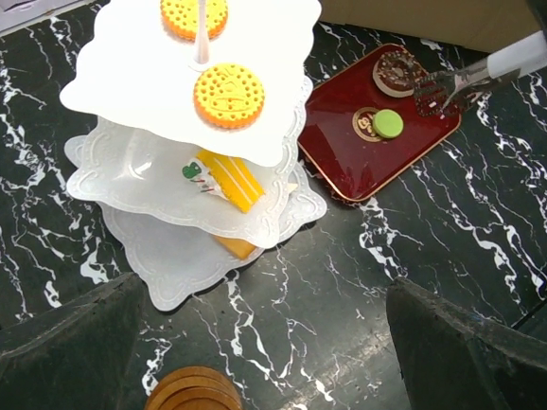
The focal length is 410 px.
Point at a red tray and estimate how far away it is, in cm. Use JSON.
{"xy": [349, 161], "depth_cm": 57.1}
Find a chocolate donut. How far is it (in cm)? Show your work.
Position in the image: (395, 71)
Edge pixels: (380, 91), (414, 57)
Apparent size = sqrt((414 - 380)^2 + (91 - 57)^2) = 48 px
Real size ≈ 7.0 cm
Distance = focal length * real size / apparent size = 410 * 7.0 / 48 = 59.8 cm
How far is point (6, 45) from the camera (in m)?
0.544
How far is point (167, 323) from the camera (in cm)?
48.5
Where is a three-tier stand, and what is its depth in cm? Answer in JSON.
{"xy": [113, 85], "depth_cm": 26.4}
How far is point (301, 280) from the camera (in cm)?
52.2
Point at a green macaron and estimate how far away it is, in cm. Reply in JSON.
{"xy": [388, 122], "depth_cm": 58.8}
